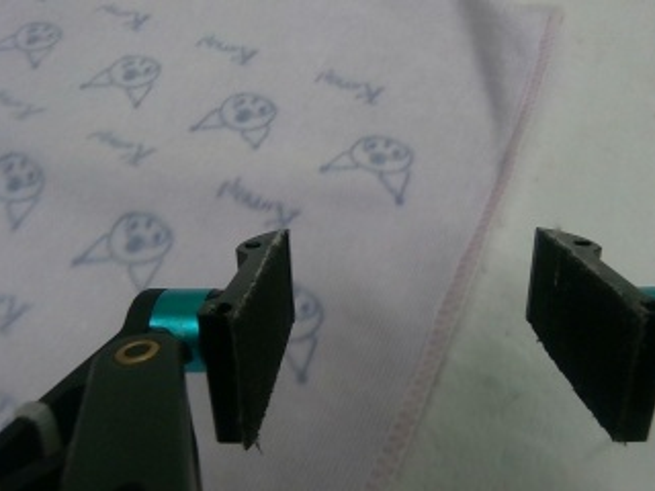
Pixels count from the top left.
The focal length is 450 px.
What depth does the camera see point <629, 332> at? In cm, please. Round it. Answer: roughly 6 cm
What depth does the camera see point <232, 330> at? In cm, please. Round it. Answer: roughly 7 cm
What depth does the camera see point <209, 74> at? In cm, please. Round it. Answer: roughly 18 cm
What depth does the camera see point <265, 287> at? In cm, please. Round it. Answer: roughly 8 cm
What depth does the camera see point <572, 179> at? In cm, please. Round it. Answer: roughly 14 cm
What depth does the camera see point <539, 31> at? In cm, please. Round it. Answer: roughly 17 cm
